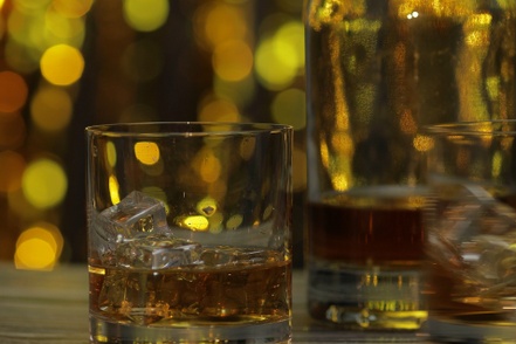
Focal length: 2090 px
So how long's the ice cube at (158, 253)? I need it in centimeters.
About 3.3 centimetres.
